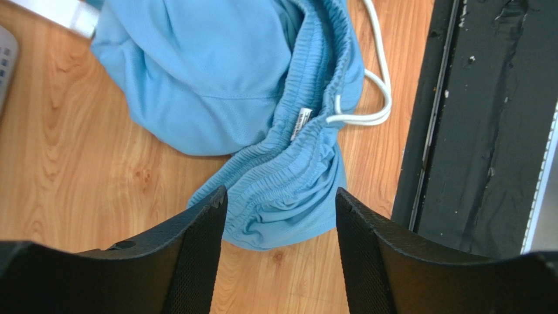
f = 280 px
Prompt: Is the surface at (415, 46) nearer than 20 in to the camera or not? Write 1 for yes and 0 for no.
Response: 1

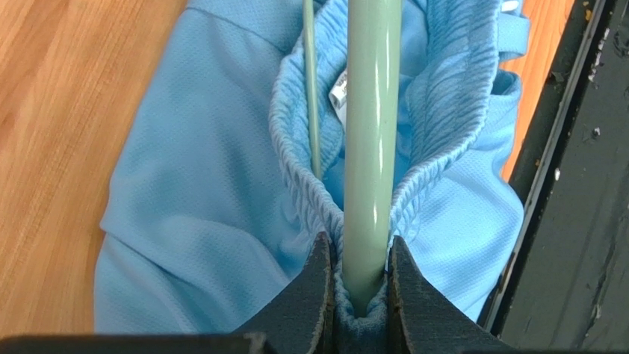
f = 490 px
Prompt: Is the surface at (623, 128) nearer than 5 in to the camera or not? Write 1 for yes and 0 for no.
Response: 0

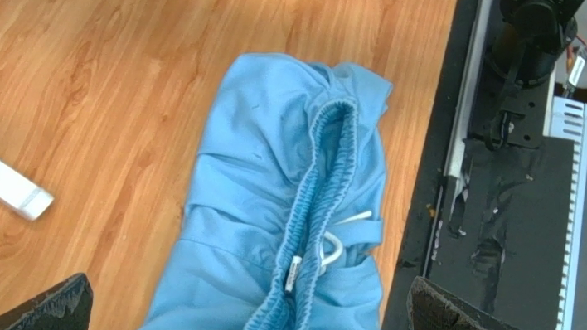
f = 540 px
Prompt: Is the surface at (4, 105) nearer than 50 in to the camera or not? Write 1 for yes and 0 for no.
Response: 1

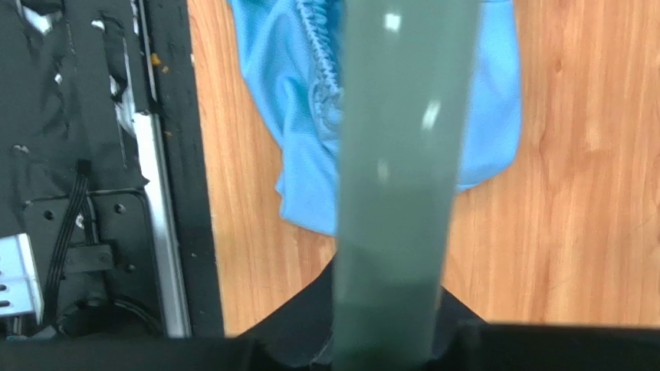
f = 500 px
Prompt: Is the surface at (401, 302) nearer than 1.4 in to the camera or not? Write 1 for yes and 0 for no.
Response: 0

